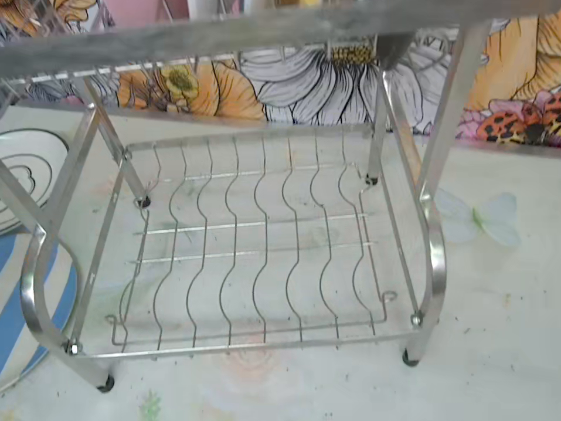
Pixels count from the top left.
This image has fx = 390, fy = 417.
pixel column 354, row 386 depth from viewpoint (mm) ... 374
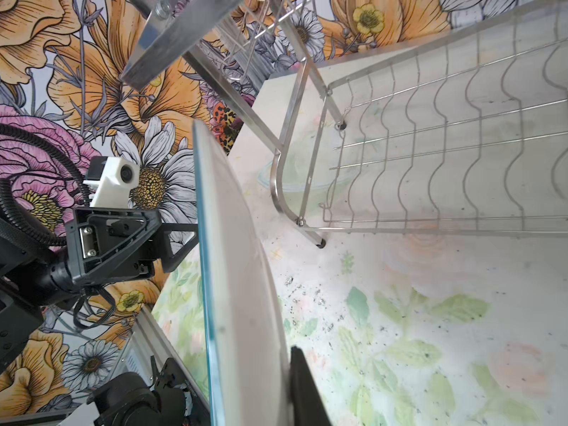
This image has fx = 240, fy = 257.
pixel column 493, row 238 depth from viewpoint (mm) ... 279
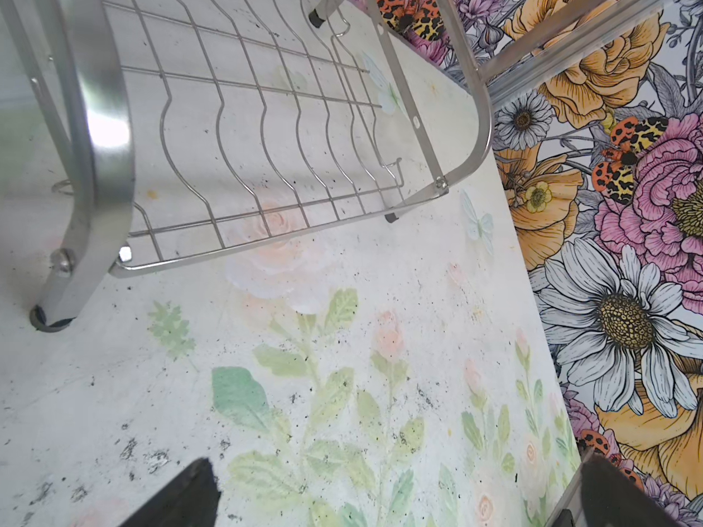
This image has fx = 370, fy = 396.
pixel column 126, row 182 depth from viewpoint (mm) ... 124
